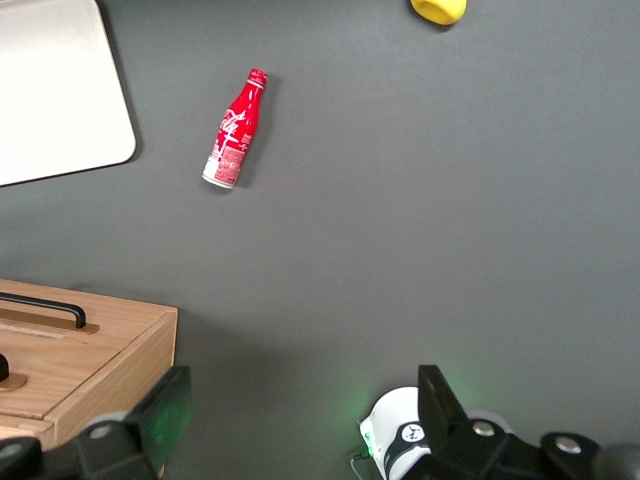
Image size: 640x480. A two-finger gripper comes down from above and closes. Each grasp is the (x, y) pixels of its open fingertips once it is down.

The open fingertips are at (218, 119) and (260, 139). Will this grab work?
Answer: Yes

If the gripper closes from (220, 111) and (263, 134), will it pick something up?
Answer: Yes

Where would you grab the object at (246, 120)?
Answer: [[219, 119], [260, 136]]

